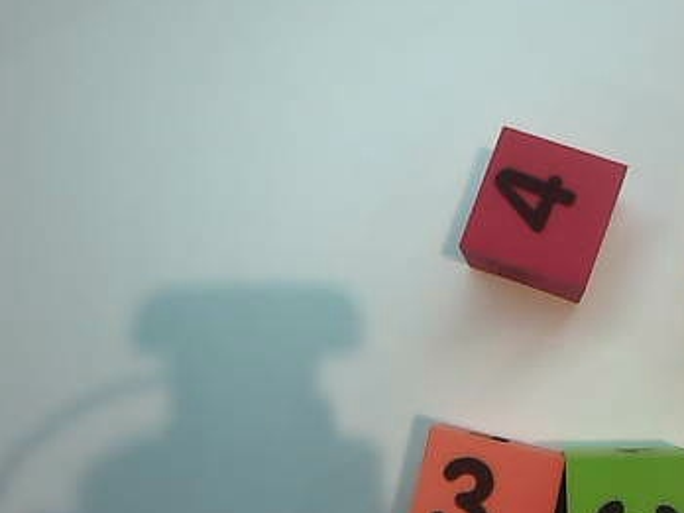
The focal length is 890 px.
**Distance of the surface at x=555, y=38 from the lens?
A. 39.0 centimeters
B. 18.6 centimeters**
A. 39.0 centimeters

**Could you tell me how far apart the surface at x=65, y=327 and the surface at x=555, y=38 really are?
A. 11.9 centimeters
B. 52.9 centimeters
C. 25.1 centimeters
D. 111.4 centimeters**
C. 25.1 centimeters

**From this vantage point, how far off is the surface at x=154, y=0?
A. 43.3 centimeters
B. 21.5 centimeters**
A. 43.3 centimeters

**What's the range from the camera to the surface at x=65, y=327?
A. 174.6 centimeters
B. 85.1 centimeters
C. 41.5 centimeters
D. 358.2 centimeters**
C. 41.5 centimeters

